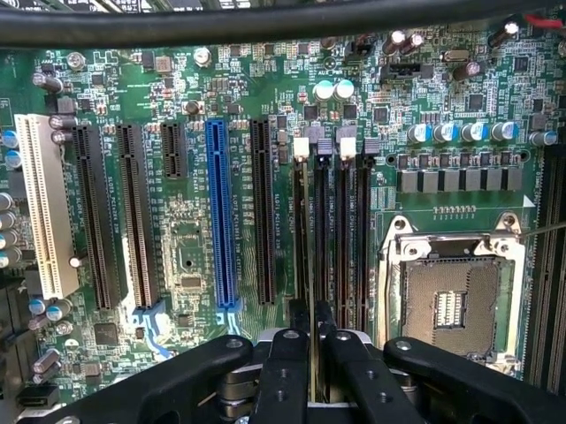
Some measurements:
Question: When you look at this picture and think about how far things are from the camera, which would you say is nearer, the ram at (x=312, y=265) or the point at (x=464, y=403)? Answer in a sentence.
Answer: Between the point at (x=464, y=403) and the ram at (x=312, y=265), the nearer to the camera turns out to be the point at (x=464, y=403).

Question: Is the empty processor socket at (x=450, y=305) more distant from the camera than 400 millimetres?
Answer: No

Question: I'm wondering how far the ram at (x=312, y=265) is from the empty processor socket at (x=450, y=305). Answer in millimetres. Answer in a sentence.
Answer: In the real scene, the empty processor socket at (x=450, y=305) and the ram at (x=312, y=265) are separated by 77 millimetres, point to point.

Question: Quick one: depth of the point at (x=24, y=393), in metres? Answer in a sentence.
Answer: In camera coordinates, the point at (x=24, y=393) has a depth of 0.184 metres.

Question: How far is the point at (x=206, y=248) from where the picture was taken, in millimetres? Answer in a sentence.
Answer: Looking through the camera, the point at (x=206, y=248) is about 178 millimetres away.

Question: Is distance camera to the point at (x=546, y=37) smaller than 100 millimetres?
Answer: No

